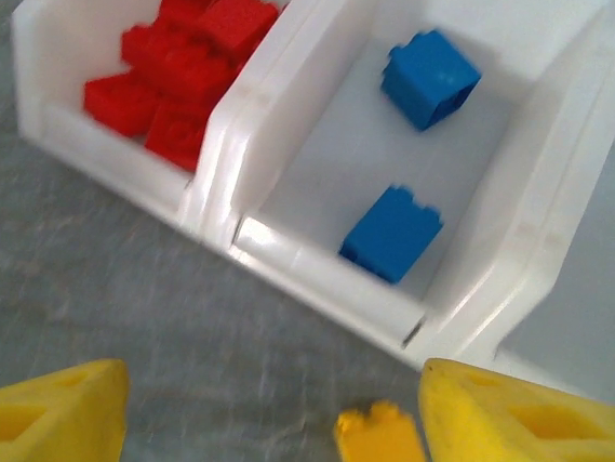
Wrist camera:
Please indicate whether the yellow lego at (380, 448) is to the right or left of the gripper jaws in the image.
right
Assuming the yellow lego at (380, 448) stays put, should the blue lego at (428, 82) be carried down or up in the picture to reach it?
down
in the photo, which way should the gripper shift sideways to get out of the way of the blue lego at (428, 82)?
left
